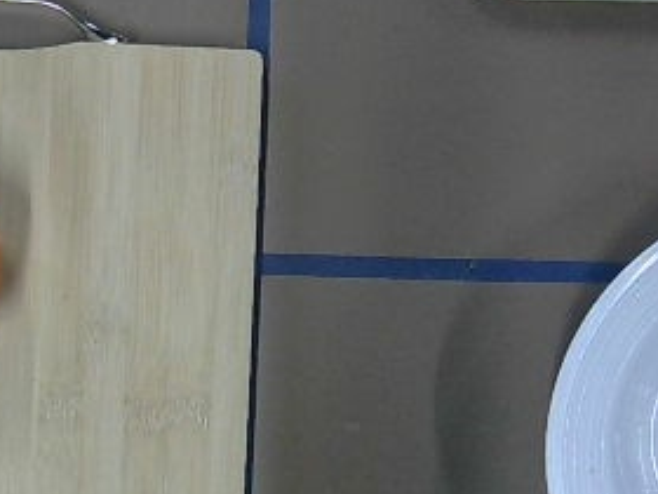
Please report the distance between the lens and the surface at (257, 241). Measure in mm.
Answer: 495 mm from the camera.
Please report the distance between the lens and the surface at (245, 74). Measure in mm.
Answer: 477 mm from the camera.
Please report the distance between the lens and the surface at (123, 349). Measure in mm.
Answer: 479 mm from the camera.
